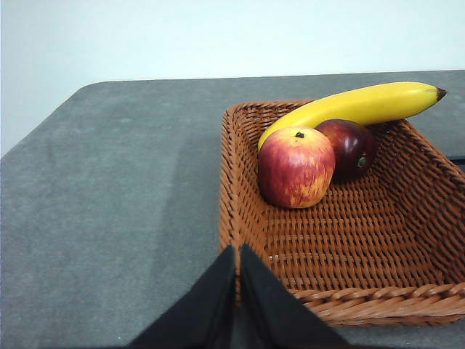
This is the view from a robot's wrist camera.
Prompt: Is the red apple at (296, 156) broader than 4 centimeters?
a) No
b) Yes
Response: b) Yes

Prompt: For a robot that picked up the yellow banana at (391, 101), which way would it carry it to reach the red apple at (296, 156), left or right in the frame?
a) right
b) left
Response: b) left

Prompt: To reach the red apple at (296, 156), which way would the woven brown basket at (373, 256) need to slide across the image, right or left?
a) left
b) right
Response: a) left

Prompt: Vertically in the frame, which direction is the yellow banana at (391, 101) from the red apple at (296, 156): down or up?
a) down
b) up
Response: b) up

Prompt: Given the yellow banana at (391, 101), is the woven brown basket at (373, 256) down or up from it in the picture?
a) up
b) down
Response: b) down

